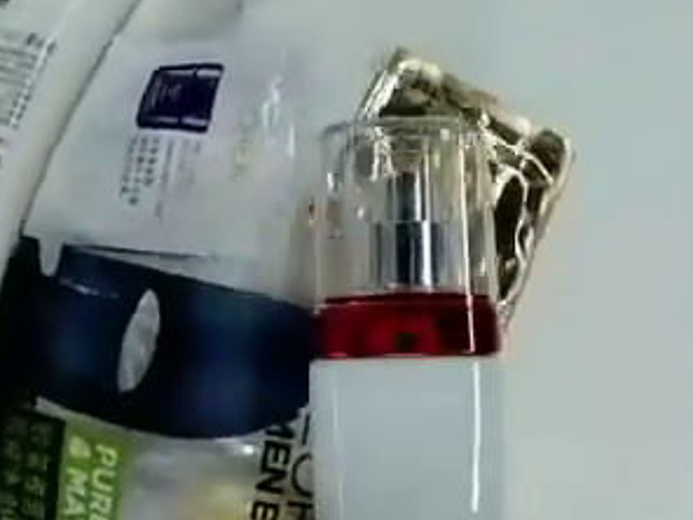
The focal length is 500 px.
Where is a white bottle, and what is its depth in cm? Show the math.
Pixel: (408, 436)
Edges: (314, 462), (502, 462)
Span in pixels = 502 - 314 = 188 px
Physical span ≈ 3.5 cm
Depth = focal length × physical span / span in pixels = 500 × 3.5 / 188 = 9.3 cm
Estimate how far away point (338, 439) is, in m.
0.088
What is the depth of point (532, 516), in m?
0.142
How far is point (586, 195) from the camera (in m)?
0.152
